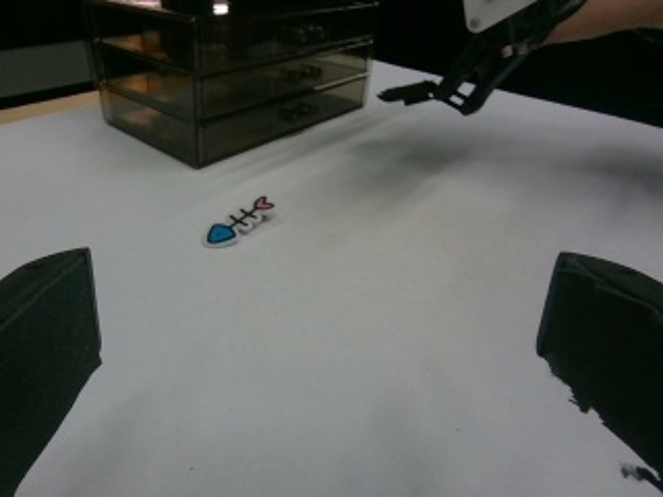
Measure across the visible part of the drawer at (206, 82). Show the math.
True size ~ 21.7 cm
Edges: (107, 84), (345, 80)
Size in the image = sqrt((345 - 107)**2 + (84 - 80)**2) = 238 px
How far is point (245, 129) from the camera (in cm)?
36.2
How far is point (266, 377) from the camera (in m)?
0.191
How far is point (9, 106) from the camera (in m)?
1.623
